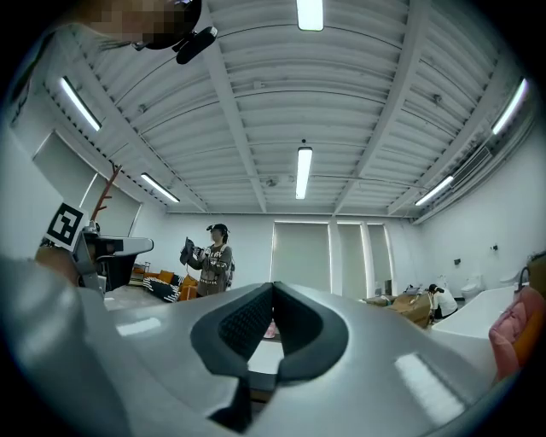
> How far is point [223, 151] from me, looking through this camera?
Roughly 1.960 meters.
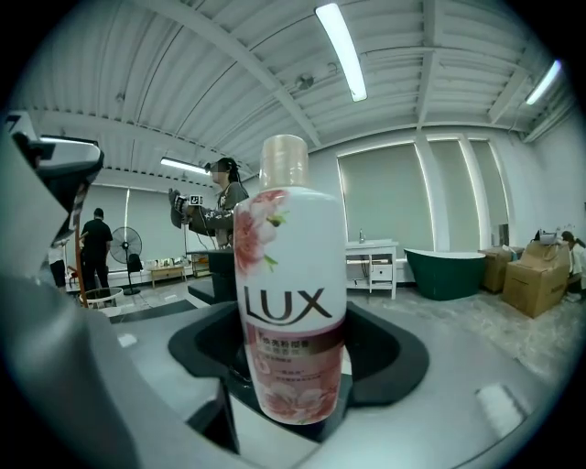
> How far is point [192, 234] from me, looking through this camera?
Roughly 3.849 meters.
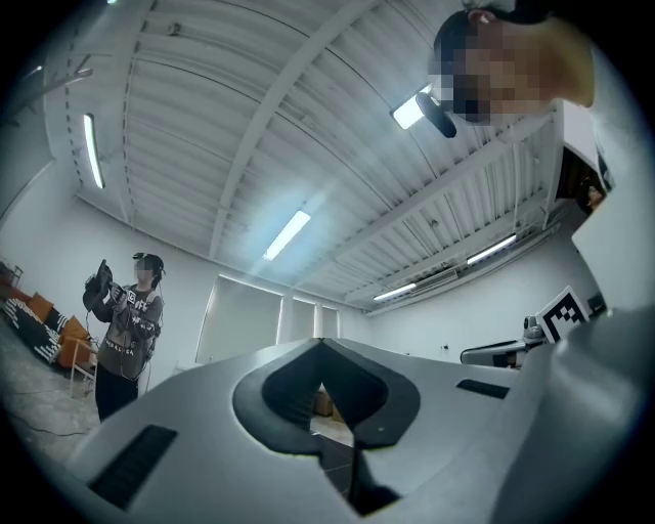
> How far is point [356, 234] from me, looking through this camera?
Roughly 2.462 meters.
